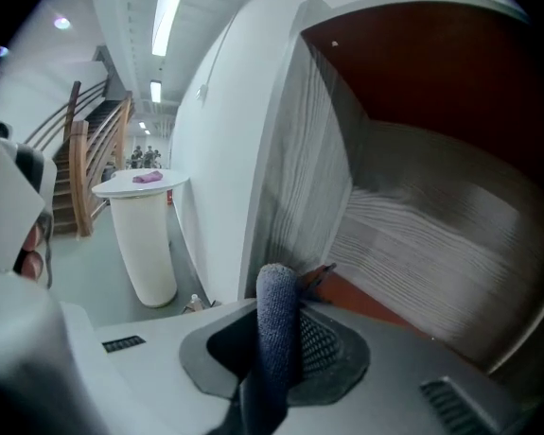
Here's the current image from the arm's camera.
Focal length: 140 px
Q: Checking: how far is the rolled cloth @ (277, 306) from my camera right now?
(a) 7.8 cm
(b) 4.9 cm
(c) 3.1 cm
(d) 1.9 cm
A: a
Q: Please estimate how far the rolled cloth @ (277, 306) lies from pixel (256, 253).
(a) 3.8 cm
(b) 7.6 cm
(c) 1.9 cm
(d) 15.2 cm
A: a
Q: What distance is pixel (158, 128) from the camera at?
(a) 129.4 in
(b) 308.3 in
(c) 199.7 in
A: a
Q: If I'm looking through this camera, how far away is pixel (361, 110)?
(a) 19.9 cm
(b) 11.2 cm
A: b
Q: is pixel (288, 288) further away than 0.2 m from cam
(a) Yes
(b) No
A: b
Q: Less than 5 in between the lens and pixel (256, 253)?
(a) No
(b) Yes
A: b
